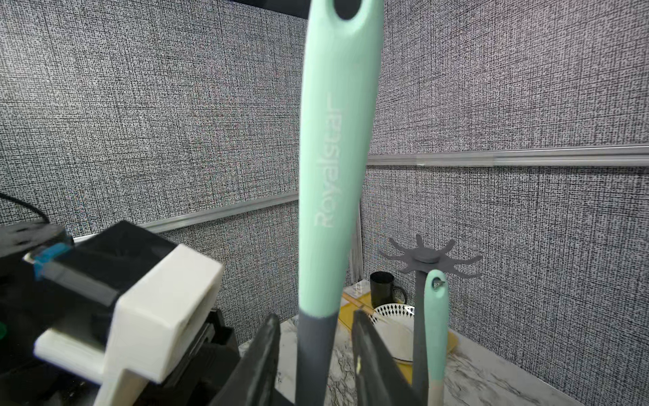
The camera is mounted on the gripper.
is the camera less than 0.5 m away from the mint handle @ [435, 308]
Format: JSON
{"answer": true}
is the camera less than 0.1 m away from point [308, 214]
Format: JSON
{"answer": true}
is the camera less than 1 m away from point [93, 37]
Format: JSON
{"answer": true}
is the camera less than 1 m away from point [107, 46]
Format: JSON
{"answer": true}
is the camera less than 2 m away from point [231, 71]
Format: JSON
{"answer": true}
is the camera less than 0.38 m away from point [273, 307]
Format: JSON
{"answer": false}
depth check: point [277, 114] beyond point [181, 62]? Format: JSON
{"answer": true}
